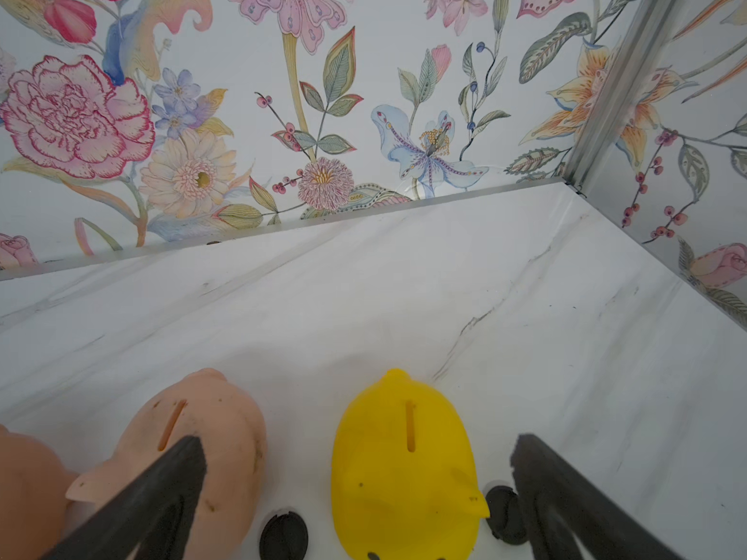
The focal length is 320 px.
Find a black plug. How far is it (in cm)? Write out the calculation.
Pixel: (283, 537)
Edges: (259, 537), (308, 537)
Size in pixels = 308 - 259 = 49 px
Physical size: about 3.7 cm
Distance = focal length * physical size / size in pixels = 320 * 3.7 / 49 = 24.2 cm
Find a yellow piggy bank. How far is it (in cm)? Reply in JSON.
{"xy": [401, 470], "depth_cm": 17.9}
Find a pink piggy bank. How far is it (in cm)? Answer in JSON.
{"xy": [212, 429], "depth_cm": 20.7}
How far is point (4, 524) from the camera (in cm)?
19.4
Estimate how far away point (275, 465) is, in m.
0.28
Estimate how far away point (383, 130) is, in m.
0.48
